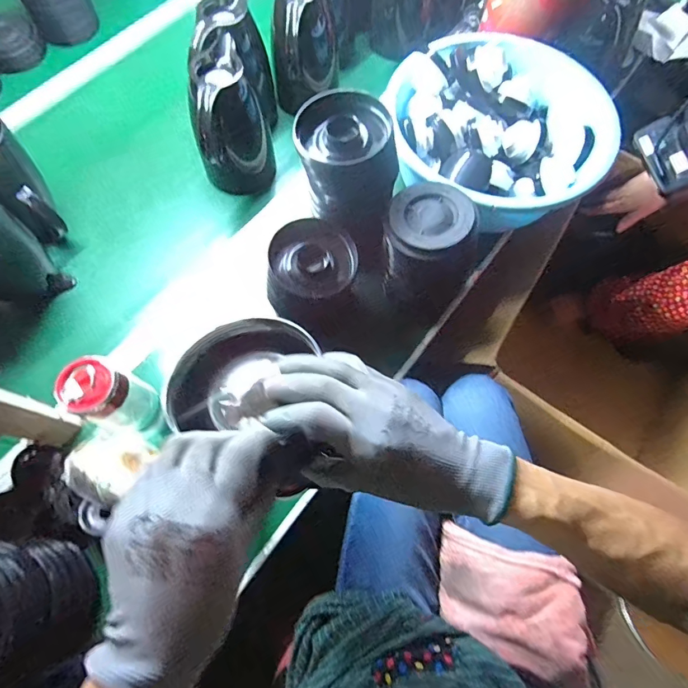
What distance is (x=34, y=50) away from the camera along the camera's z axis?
895 mm

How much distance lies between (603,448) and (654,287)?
1.261 feet

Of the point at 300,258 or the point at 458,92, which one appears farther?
the point at 458,92

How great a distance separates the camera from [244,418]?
0.346 meters

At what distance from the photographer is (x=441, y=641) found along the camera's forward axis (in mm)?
453

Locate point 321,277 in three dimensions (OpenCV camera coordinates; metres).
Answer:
(-0.031, -0.092, 0.583)

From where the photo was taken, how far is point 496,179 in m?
0.711

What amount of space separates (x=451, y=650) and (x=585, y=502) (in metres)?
0.252

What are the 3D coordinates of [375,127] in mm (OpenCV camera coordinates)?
(40, -276, 539)

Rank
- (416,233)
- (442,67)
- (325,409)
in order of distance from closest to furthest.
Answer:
(325,409) → (416,233) → (442,67)

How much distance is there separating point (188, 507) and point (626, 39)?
0.958 metres

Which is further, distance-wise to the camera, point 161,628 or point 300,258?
point 300,258

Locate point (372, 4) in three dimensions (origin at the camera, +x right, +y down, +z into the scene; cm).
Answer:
(5.8, -69.2, 86.0)

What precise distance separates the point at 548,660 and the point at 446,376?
1.567 feet

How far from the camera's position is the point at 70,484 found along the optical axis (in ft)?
1.789

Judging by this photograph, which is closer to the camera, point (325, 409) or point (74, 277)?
point (325, 409)

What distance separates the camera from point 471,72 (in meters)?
0.696

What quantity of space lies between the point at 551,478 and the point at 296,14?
2.520ft

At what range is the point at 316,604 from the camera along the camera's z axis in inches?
20.91

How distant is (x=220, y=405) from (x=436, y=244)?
0.337m

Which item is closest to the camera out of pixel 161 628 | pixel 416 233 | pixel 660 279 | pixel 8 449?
pixel 161 628

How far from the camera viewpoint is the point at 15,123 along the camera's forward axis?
27.04 inches

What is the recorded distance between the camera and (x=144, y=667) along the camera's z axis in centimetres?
22.1
